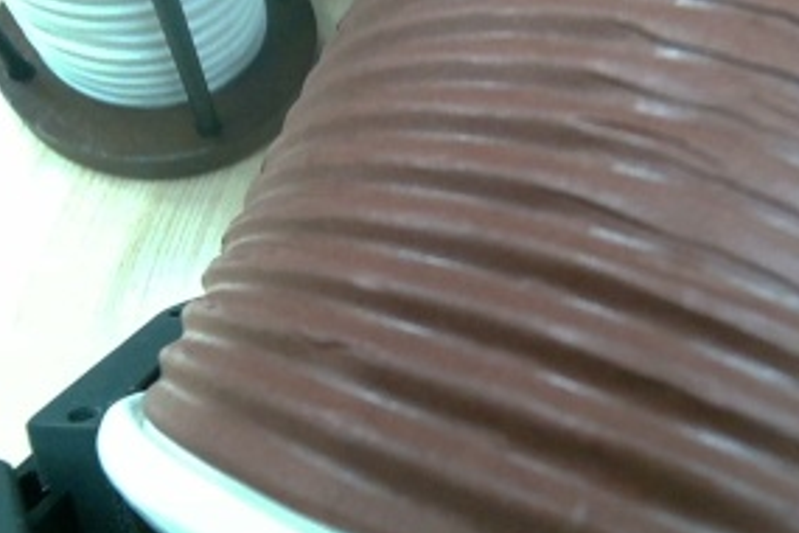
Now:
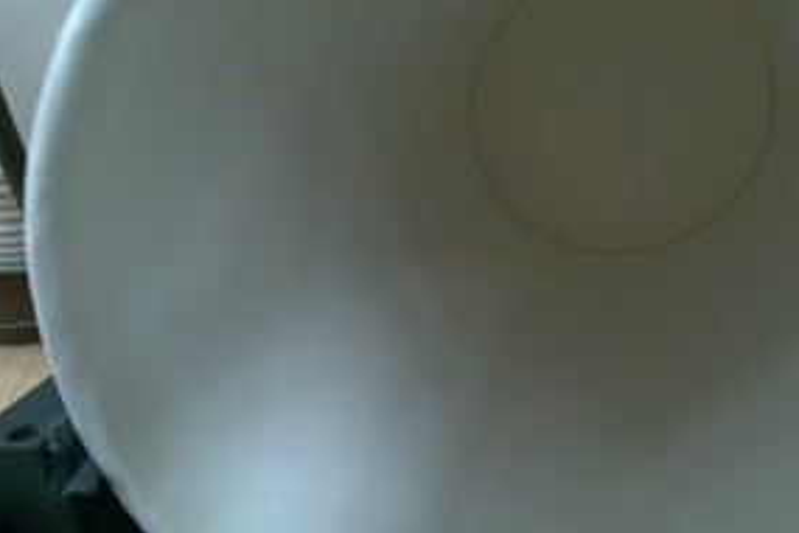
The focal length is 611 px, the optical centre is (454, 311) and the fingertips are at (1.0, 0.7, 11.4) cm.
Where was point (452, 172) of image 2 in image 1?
out of view
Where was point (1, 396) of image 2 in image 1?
[158, 229]
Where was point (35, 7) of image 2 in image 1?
out of view
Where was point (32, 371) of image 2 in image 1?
[183, 203]
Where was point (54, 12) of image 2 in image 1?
out of view
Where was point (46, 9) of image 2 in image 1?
out of view
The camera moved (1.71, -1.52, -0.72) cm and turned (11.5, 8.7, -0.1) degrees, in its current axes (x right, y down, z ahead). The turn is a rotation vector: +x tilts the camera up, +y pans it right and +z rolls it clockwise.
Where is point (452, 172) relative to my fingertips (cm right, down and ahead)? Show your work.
Same point in image 1: out of view, so can't triangulate
Depth ≈ 10.7 cm
Right of the camera = (x − centre x) × depth ÷ focal length = (452 − 454) × 10.7 ÷ 611 = 0.0 cm
Down from the camera = (y − centre y) × depth ÷ focal length = (172 − 311) × 10.7 ÷ 611 = -2.4 cm
Offset = (right, down, depth) − fingertips = (0.0, -2.4, 10.7) − (1.0, 0.7, 11.4) = (-1.0, -3.1, -0.7) cm
Is that point where the fingertips would close? no
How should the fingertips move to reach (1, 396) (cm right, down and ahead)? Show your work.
Same point in image 1: (158, 229)
Lens distortion: small
Without the rotation = (158, 229) rotated by (-11.5, -8.7, 0.1) degrees = (36, 350)
Disparity in y = 350 − 396 = -46 px
Pixels from centre = 350 − 311 = 39 px
Depth = (focal length × move down − pixels from centre × move ahead) ÷ disparity = (611 × (-1.52) − 39 × (-0.72)) ÷ (-46) = (-928.72 − (-28.08)) ÷ (-46) = -900.64 ÷ (-46) = 19.6 cm
Right of the camera ≈ -14.7 cm
Down from the camera ≈ 2.8 cm
Offset = (right, down, depth) − fingertips = (-14.7, 2.8, 19.6) − (1.0, 0.7, 11.4) = (-15.7, 2.1, 8.2) cm
Is that point where the fingertips would close? no
